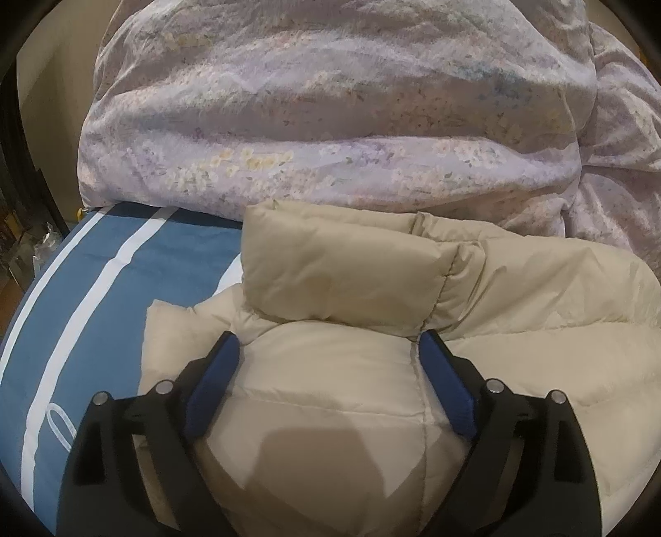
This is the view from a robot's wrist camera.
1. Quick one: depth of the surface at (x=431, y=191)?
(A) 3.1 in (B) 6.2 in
B
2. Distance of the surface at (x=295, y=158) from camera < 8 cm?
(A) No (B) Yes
A
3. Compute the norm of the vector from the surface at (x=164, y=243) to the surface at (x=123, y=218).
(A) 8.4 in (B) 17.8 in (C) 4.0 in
C
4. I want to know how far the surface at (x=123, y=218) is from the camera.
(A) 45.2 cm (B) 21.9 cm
B
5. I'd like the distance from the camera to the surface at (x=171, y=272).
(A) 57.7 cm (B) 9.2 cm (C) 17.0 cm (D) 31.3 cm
C
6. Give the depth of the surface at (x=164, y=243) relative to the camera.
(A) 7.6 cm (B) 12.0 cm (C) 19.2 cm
C
